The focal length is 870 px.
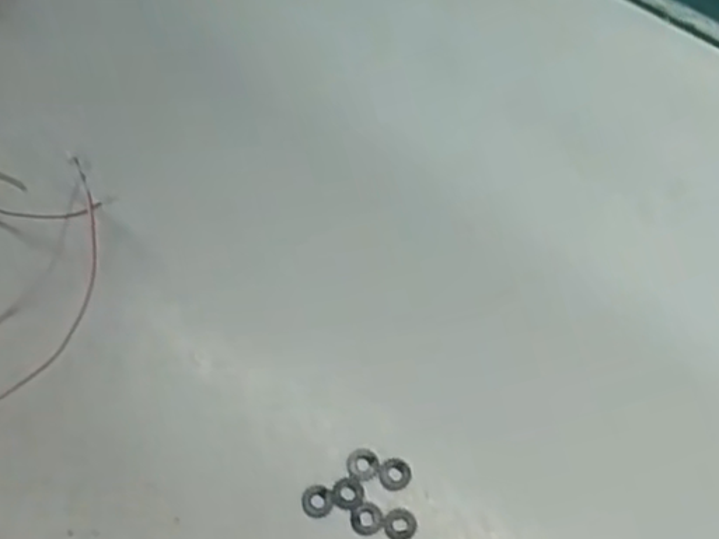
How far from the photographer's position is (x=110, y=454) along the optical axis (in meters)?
0.292

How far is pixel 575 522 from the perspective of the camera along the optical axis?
286 mm

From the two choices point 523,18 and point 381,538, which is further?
point 523,18

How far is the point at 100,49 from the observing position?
14.87 inches

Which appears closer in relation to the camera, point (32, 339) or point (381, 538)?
point (381, 538)

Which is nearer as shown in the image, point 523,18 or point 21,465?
point 21,465

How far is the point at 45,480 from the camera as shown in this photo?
287 millimetres

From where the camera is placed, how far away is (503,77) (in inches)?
14.45

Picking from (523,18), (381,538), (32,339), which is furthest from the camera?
(523,18)

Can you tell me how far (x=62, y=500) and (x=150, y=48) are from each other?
0.633 ft

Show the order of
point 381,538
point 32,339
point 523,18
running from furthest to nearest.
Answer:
point 523,18, point 32,339, point 381,538

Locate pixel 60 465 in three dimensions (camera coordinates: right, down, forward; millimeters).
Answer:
(-100, 66, 289)

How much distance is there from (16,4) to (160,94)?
7.5 cm

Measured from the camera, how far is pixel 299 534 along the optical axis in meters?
0.282

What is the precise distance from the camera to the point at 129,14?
374 millimetres

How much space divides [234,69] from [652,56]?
175mm

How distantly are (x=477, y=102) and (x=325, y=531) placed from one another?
0.191 metres

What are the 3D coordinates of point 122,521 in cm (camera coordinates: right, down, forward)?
(-7.8, 8.3, 28.4)

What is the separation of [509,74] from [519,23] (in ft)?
0.071

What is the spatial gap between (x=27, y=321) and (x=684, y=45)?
0.284 meters

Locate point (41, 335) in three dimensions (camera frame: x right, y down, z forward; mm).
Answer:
(-115, 24, 312)

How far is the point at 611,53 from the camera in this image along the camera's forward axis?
0.367m

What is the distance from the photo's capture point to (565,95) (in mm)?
374
